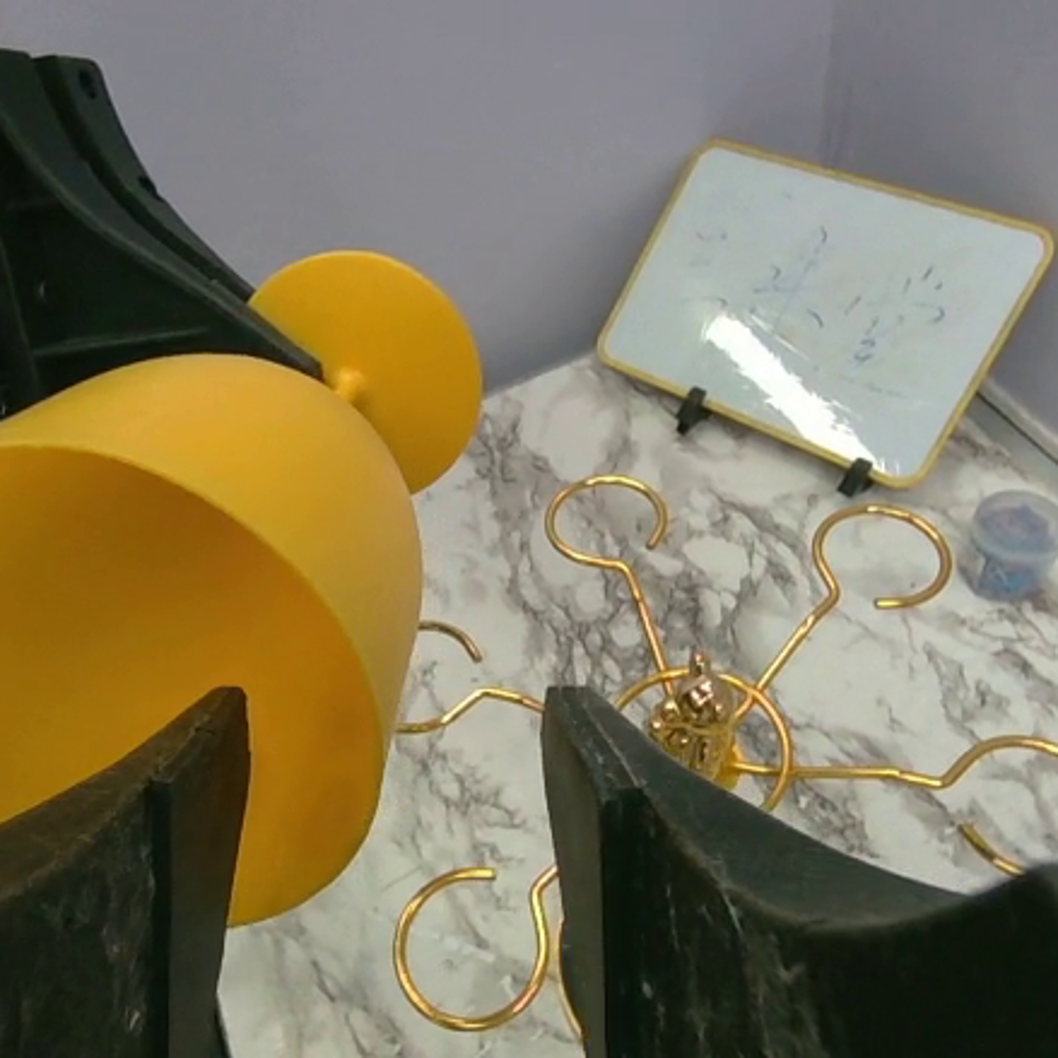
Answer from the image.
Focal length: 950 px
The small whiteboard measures 293 mm across.
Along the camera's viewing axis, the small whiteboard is 748 mm out.
